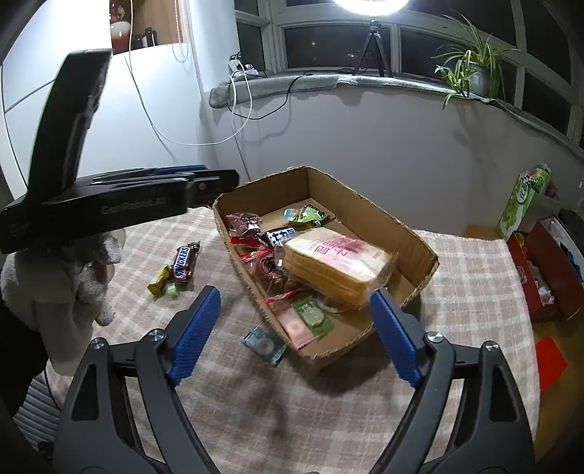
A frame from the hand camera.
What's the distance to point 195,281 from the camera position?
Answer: 27.4 centimetres
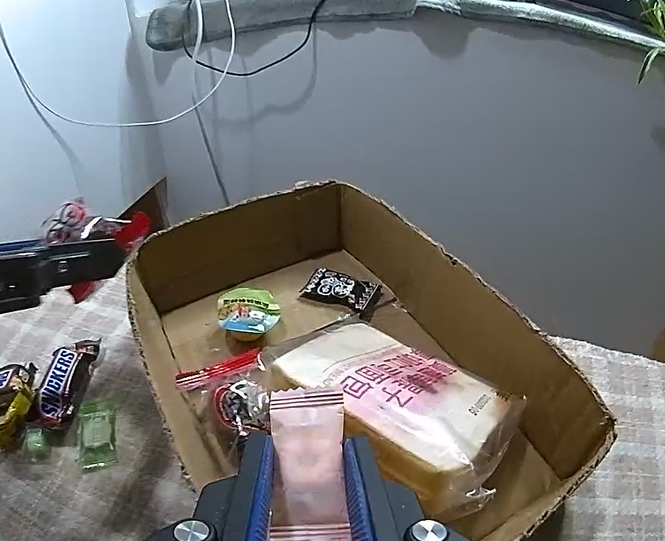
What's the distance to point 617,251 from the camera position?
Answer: 59.1 centimetres
